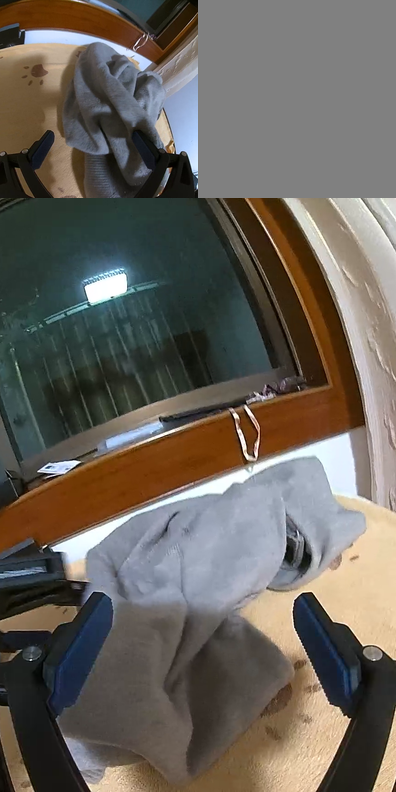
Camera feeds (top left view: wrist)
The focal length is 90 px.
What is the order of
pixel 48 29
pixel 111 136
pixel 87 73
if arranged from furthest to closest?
1. pixel 48 29
2. pixel 87 73
3. pixel 111 136

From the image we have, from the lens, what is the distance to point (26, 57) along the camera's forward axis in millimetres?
174

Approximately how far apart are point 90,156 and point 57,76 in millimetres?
178

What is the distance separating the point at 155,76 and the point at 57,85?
0.936ft

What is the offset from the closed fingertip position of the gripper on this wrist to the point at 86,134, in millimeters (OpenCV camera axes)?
(-10, 11, -7)

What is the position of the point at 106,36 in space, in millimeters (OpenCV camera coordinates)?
(30, -236, 293)

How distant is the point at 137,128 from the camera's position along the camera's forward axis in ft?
0.322

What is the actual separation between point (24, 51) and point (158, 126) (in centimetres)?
50.0

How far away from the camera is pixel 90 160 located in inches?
4.45

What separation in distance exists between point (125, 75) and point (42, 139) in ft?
0.622

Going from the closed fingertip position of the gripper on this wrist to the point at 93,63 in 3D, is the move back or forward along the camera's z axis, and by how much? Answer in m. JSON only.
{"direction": "forward", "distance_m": 0.034}

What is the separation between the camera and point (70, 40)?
0.272m

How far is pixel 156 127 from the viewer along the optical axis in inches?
10.61

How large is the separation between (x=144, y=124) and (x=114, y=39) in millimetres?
348

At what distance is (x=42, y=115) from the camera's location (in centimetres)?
14.3

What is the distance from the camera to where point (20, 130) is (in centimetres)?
10.9

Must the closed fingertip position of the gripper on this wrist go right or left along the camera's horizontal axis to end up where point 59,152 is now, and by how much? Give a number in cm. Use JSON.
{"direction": "left", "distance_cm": 5.6}

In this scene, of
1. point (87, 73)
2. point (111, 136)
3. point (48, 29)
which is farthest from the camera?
point (48, 29)

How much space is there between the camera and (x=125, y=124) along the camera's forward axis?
107 mm

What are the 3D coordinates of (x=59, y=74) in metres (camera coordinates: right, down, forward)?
(-0.092, -0.057, 0.199)

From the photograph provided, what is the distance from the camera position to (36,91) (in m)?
0.155

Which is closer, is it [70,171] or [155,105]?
[70,171]

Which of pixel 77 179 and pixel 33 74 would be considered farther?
pixel 33 74

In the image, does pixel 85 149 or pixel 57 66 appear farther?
pixel 57 66

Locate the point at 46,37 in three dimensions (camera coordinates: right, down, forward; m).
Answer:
(-0.166, -0.205, 0.219)

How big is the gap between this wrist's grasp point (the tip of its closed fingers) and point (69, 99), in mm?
62

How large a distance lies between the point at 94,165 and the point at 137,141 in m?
0.070
